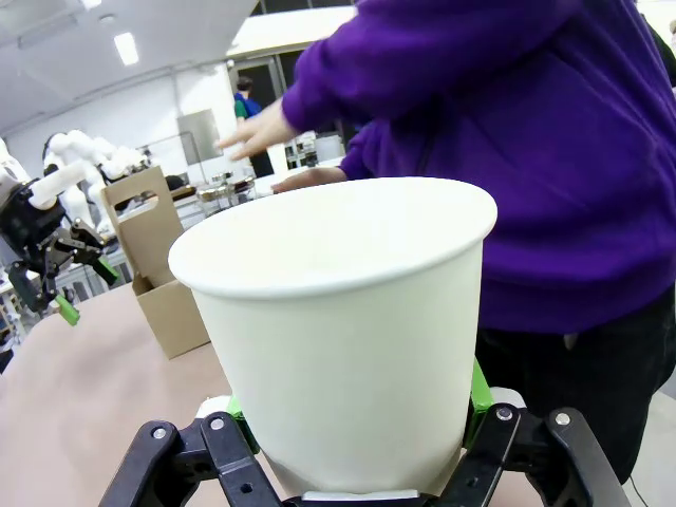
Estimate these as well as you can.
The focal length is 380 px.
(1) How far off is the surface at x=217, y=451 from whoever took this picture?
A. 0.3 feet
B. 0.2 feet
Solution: A
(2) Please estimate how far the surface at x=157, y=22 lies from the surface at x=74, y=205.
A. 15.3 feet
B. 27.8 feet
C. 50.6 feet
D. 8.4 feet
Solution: D
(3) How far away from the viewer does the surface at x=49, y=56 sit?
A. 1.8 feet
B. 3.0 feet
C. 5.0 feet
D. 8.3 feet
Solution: D
